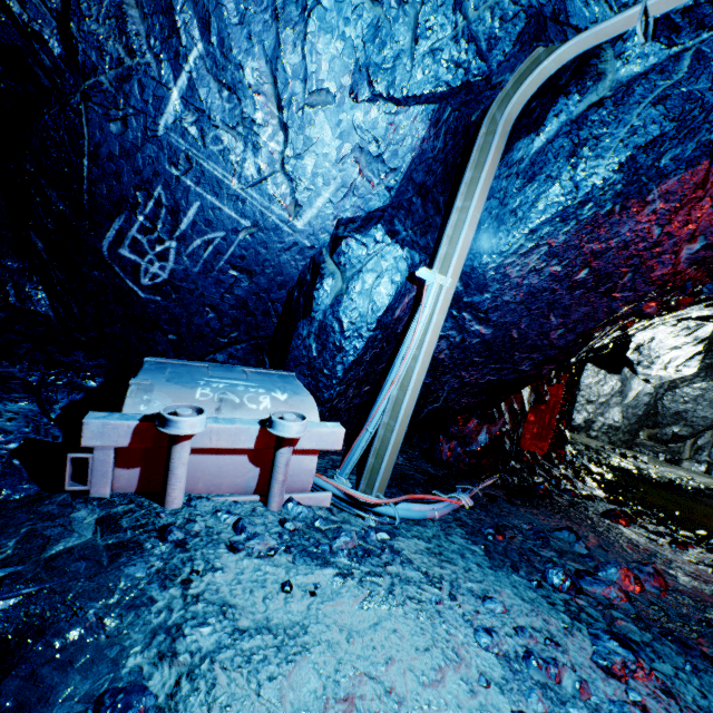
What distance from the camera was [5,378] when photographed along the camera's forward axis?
8.61 feet

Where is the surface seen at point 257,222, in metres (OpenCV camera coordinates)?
(-0.87, -1.18, 3.14)

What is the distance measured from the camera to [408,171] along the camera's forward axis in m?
3.10

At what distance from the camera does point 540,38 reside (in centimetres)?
253

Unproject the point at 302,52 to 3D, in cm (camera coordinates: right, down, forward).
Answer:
(-38, -211, 248)

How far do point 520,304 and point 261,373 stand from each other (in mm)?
2532

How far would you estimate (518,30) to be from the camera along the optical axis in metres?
2.45

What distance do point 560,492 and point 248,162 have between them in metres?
5.84

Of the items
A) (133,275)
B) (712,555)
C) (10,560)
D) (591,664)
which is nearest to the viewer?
(10,560)

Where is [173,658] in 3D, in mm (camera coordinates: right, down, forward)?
(-668, 1103, 1300)

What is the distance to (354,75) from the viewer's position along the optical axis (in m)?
2.61

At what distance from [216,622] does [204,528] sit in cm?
66

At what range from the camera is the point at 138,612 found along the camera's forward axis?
1.46m

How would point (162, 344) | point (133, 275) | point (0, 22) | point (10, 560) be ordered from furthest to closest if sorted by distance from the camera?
1. point (162, 344)
2. point (133, 275)
3. point (0, 22)
4. point (10, 560)

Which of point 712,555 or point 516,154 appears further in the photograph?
point 712,555

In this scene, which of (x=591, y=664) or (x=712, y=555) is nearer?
(x=591, y=664)

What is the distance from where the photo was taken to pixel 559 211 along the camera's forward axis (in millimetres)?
2639

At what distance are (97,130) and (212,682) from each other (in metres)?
3.34

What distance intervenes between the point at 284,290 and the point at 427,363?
64.7 inches

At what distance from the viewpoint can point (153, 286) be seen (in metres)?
3.33

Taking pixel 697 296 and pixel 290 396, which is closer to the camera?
pixel 290 396

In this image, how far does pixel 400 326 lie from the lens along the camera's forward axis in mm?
3668

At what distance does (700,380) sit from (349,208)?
54.6 ft
